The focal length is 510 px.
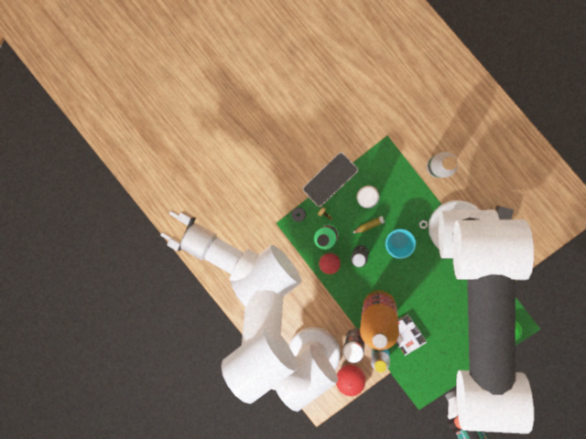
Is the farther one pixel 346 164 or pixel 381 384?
pixel 381 384

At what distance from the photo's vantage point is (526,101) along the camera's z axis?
6.139 ft

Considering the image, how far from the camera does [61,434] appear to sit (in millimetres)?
2284

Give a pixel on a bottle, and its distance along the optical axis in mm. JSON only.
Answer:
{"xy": [379, 320], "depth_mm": 1142}

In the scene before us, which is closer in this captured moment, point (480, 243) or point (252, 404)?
point (480, 243)

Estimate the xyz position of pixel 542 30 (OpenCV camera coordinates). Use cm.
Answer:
(89.5, -67.8, 184.5)

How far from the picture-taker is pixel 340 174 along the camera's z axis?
1382 mm

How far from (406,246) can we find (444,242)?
0.749ft

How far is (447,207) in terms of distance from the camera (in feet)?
4.319

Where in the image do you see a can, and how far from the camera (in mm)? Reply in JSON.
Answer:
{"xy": [353, 346], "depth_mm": 1281}

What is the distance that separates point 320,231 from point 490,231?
477 millimetres

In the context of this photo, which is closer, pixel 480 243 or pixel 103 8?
pixel 480 243

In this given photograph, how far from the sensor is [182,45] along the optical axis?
143.6cm

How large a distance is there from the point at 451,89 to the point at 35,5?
1209 mm

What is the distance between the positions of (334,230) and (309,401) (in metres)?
0.423

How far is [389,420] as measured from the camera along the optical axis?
2038mm

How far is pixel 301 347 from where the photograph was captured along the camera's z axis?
1382mm

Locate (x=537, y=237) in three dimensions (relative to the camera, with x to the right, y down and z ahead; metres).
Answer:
(0.626, 0.046, 1.320)

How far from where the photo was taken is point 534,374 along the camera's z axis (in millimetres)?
1935
